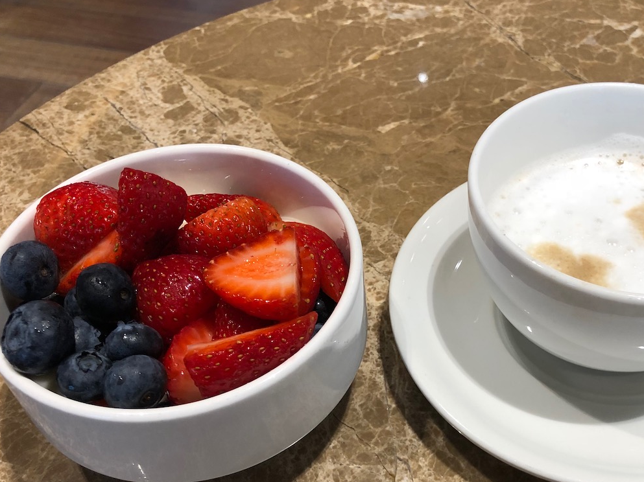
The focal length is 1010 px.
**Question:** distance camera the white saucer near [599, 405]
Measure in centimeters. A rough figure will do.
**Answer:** 34 cm

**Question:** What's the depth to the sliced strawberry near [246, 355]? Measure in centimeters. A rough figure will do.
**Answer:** 30 cm

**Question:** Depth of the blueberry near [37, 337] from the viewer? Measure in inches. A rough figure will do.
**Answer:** 11 in

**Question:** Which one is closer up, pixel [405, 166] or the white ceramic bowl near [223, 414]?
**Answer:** the white ceramic bowl near [223, 414]

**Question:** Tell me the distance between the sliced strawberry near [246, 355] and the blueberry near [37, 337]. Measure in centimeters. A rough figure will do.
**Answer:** 6 cm

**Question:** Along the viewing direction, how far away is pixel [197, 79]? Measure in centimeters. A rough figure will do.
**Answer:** 48 cm

